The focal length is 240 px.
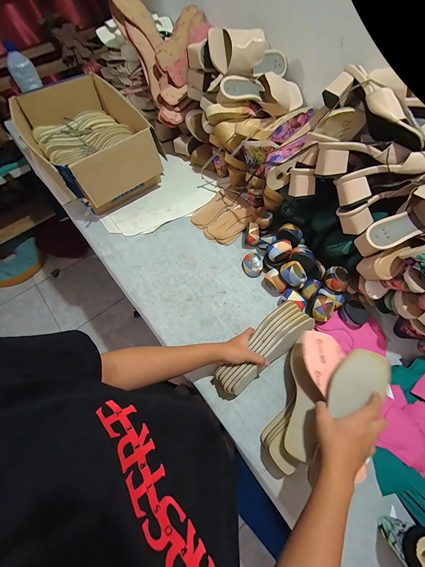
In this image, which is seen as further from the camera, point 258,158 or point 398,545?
point 258,158

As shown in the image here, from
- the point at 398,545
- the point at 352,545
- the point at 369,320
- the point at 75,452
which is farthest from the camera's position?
the point at 369,320

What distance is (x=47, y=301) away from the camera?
1.362 m

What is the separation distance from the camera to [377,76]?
45.2cm

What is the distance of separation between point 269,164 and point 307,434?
21.89 inches

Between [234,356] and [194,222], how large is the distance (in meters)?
0.430

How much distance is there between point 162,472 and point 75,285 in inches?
63.08

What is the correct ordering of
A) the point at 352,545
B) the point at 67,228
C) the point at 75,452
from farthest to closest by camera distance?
the point at 67,228 > the point at 352,545 > the point at 75,452

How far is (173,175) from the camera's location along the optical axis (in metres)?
0.792

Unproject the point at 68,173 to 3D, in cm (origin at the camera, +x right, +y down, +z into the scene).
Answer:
(-34.7, -26.6, 56.9)

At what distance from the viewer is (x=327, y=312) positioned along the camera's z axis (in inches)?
22.43

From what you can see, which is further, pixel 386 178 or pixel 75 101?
pixel 75 101

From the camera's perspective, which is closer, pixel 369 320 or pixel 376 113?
pixel 376 113

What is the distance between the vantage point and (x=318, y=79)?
0.585 metres

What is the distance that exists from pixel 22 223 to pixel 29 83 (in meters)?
0.713

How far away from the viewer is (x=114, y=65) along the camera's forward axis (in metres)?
0.877

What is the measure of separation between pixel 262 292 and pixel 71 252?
4.385ft

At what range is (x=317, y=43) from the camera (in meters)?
0.552

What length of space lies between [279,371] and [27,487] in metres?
0.494

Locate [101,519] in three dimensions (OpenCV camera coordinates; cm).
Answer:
(-7.0, 14.9, 14.8)

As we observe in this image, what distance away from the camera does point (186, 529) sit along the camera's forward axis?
0.175 meters

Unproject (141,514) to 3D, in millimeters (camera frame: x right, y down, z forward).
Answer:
(-50, 164, 167)

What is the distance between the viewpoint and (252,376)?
53.0cm
